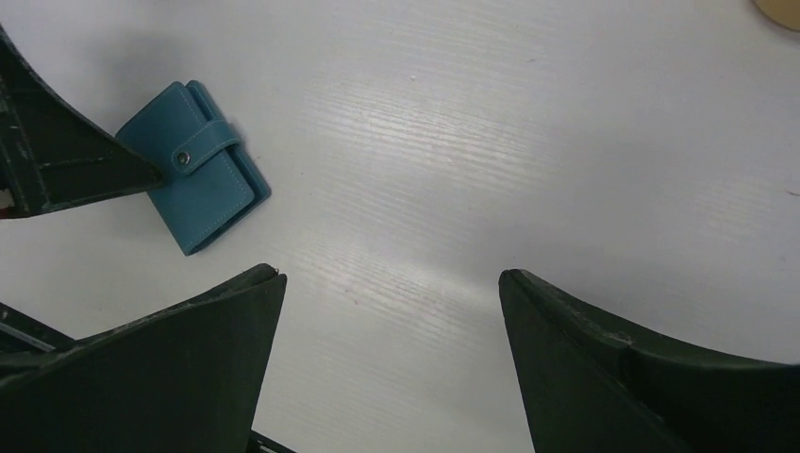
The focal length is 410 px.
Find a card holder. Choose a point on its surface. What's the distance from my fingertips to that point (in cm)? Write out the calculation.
Where the fingertips would meet: pixel (390, 274), depth ≈ 14.9 cm
Card holder: pixel (178, 132), depth ≈ 28.3 cm
Ahead = object depth - fingertip depth = 28.3 - 14.9 = 13.4 cm
Right of the fingertips ≈ -15.0 cm
Down from the fingertips ≈ -8.3 cm
Straight-line distance = √(ahead² + right² + down²) = √(13.4² + (-15.0)² + (-8.3)²) = 21.8 cm
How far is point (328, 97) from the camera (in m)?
0.274
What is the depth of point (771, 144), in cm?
21.6
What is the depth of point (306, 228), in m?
0.283
